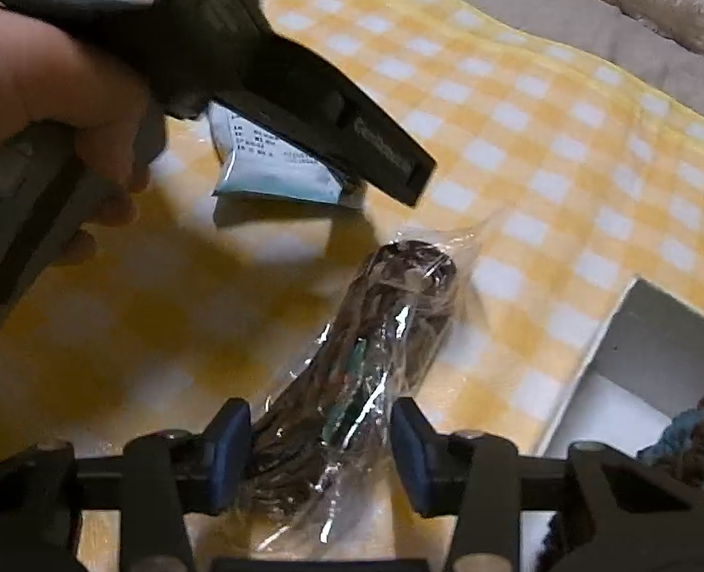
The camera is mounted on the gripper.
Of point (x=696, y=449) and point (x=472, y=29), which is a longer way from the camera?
Point (x=472, y=29) is the farther one.
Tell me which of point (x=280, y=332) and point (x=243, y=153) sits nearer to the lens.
Point (x=280, y=332) sits closer.
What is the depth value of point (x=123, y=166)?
Point (x=123, y=166) sits about 13cm away.
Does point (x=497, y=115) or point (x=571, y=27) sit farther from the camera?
Point (x=571, y=27) sits farther back.
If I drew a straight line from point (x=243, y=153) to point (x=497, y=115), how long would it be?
Around 15cm.
